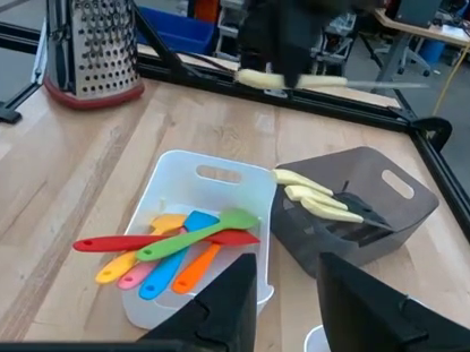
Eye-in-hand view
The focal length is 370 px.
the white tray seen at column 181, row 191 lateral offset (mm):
97 left
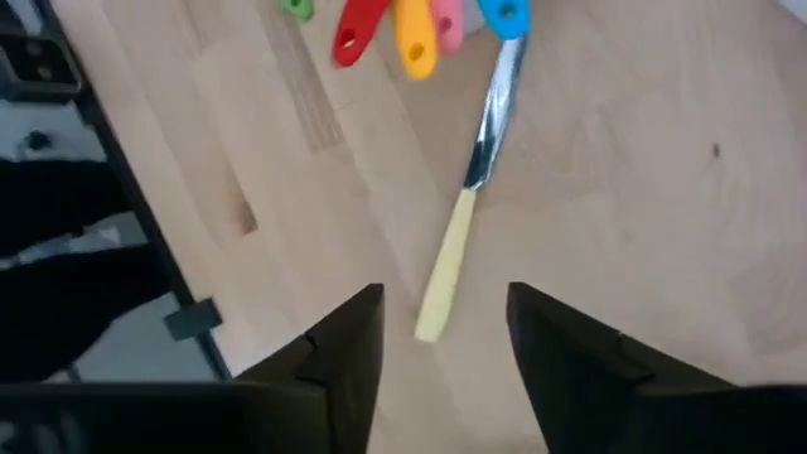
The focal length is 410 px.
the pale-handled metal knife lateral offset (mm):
45 right
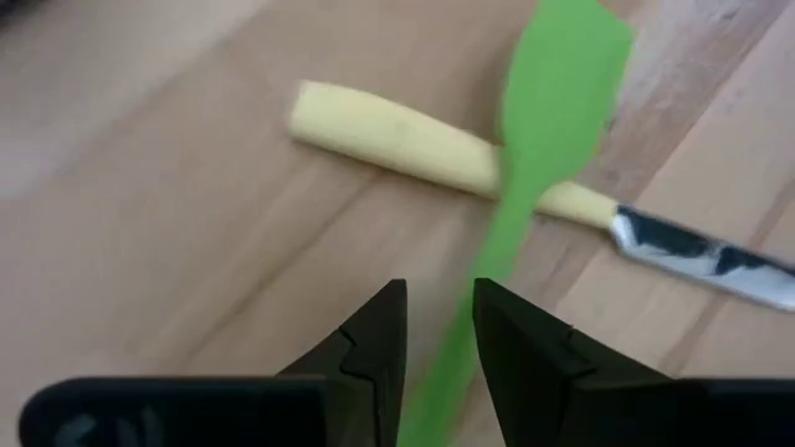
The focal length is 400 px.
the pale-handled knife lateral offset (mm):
25 left
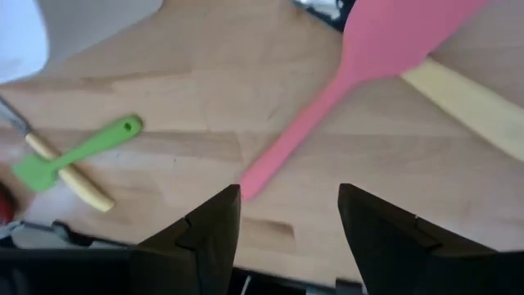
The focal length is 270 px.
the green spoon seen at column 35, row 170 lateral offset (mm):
275 left
